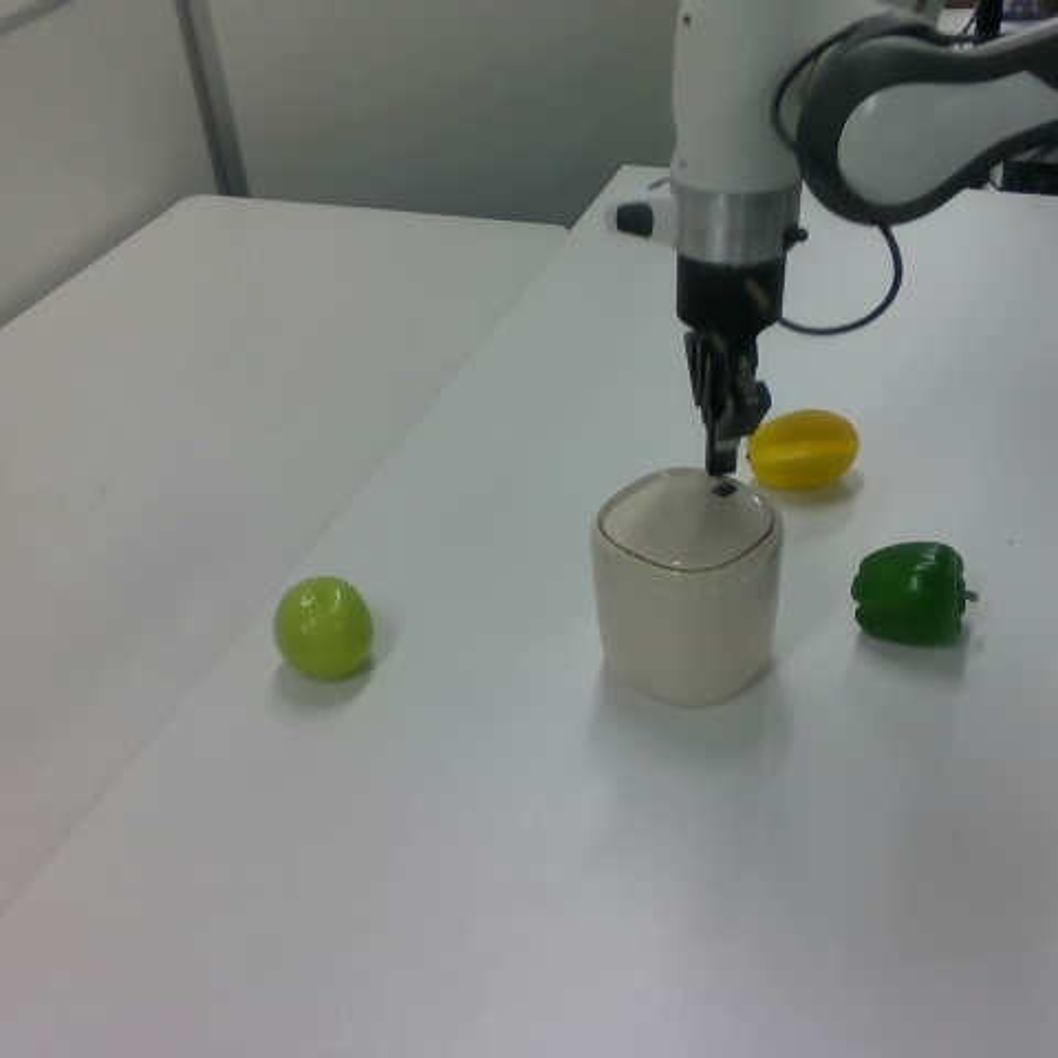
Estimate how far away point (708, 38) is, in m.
0.81
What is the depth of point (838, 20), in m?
0.81
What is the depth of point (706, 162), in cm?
85.2
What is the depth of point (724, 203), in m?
0.86
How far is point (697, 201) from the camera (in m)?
0.87
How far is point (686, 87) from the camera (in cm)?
83.5
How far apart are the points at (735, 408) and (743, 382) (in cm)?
2.0
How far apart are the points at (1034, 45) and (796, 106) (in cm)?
15.6
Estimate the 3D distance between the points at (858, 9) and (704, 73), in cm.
9.9
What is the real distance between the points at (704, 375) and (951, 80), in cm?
29.8
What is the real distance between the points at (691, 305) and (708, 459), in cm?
13.6
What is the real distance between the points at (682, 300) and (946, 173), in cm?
22.3
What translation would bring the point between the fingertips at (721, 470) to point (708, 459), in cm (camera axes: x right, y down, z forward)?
-1.1, -0.8, -1.0
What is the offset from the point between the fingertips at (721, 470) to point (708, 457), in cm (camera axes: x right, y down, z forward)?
-1.1, -0.9, -1.1
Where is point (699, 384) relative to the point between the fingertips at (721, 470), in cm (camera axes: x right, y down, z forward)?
-2.1, -6.1, -3.5
